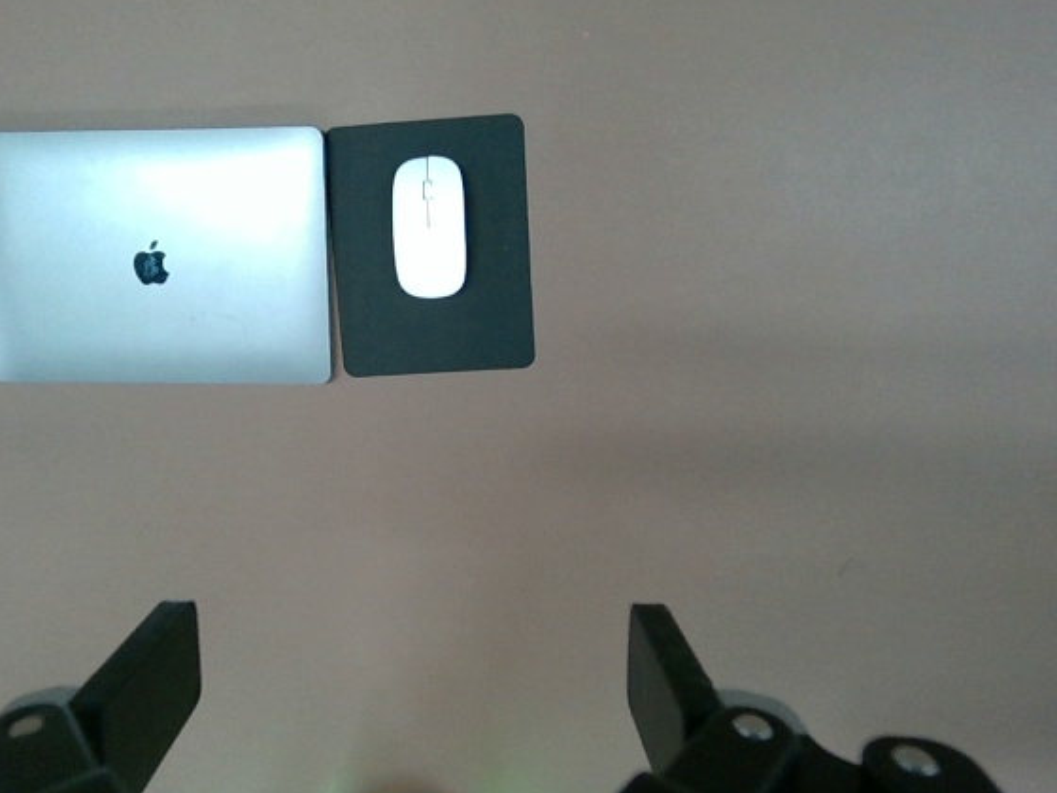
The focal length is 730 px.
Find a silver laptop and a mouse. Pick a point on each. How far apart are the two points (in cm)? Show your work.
Silver laptop: pixel (148, 253), depth ~ 61.3 cm
Mouse: pixel (429, 191), depth ~ 59.4 cm
Difference across the image ~ 24.2 cm
Depth difference = 61.3 - 59.4 = 1.9 cm
Straight-line distance = sqrt(difference across the image**2 + depth difference**2) = sqrt(24.2**2 + 1.9**2) = 24.3 cm
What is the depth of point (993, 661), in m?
0.651
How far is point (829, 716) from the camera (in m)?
0.667
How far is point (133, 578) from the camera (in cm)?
67.3
